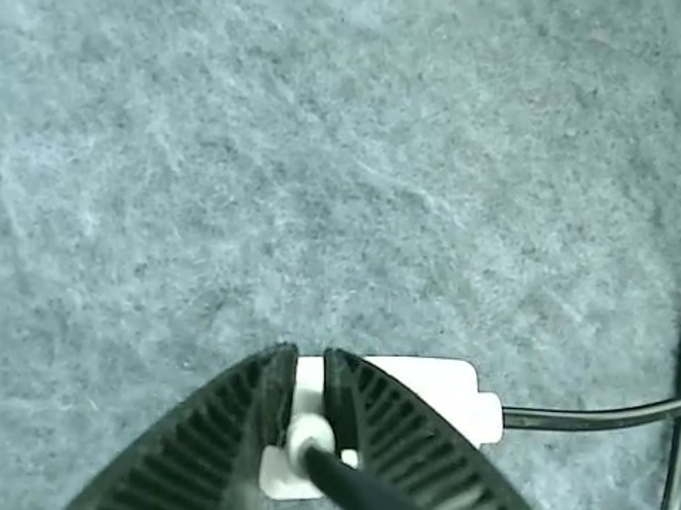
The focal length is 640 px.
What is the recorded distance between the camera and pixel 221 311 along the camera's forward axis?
156mm

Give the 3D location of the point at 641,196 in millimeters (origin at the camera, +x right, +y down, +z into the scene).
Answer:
(88, -17, 187)

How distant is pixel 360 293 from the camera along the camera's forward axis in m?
0.164

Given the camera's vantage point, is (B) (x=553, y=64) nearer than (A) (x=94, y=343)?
No

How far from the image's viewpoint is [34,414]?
0.144m

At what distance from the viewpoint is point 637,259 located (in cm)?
18.3

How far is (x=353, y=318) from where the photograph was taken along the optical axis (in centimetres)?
16.3

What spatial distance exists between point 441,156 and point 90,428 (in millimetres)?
110

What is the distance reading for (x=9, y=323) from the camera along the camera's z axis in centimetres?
14.6

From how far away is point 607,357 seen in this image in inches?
6.93

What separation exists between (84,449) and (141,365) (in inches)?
0.84

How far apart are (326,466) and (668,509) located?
4.71 inches

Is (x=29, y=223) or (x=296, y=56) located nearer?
(x=29, y=223)

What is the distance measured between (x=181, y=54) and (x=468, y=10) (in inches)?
3.25

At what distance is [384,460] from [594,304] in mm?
106

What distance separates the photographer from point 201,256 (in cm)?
15.7

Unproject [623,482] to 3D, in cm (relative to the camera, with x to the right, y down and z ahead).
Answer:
(7.5, 6.0, 17.1)

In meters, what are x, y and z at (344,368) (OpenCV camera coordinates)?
(0.001, 0.021, 0.121)

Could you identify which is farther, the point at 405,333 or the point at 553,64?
the point at 553,64

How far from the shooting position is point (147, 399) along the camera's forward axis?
15.0 centimetres

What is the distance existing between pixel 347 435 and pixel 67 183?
0.093m
